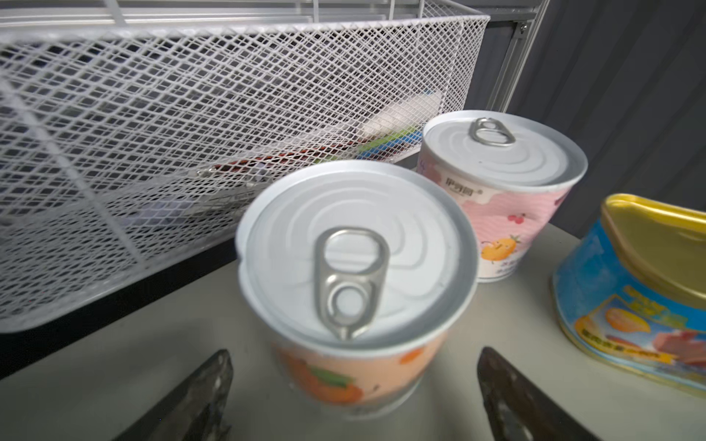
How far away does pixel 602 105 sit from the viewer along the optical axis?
48.3 cm

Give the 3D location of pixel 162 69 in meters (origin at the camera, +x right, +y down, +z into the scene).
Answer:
(-0.076, -0.056, 0.098)

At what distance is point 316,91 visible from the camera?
0.498 feet

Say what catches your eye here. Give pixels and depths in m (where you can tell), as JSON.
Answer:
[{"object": "white mesh basket", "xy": [191, 114]}, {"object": "pink-label can", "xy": [504, 160], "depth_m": 0.120}, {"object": "orange-label can", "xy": [355, 267], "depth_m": 0.071}, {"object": "blue tin", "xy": [626, 316], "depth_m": 0.098}]

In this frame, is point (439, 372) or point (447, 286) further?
point (439, 372)

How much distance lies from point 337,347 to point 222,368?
0.057 meters

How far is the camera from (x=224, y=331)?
118mm

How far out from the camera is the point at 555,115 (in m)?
0.544

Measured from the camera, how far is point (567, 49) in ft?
1.605

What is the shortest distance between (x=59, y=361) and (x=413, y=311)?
0.152 meters

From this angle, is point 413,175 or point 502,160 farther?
point 502,160

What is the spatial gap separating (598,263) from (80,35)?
211 mm

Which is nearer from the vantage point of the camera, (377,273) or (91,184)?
(377,273)

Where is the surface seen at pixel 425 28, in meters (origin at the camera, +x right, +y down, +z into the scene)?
(0.052, -0.129, 0.179)

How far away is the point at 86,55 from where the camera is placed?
0.278ft

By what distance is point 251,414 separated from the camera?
9.6cm

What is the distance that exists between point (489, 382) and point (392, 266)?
57 millimetres

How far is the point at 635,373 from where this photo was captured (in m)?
0.111
